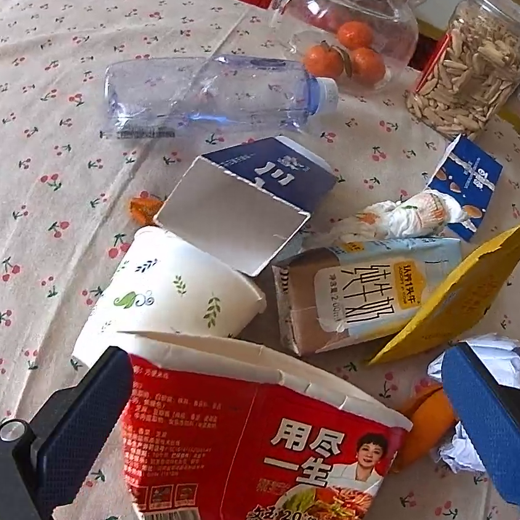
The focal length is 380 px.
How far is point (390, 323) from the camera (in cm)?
20.9
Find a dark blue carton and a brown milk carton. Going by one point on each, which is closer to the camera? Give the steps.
Dark blue carton: pixel (259, 195), depth ≈ 16.2 cm
Brown milk carton: pixel (363, 293), depth ≈ 20.6 cm
Depths: 16.2 < 20.6
Closer to the camera: dark blue carton
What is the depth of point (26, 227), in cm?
21.0
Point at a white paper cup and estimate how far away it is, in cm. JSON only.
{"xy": [172, 293], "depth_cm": 16.9}
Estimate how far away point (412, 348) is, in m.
0.211
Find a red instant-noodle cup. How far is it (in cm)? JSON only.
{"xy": [259, 459], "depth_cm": 14.6}
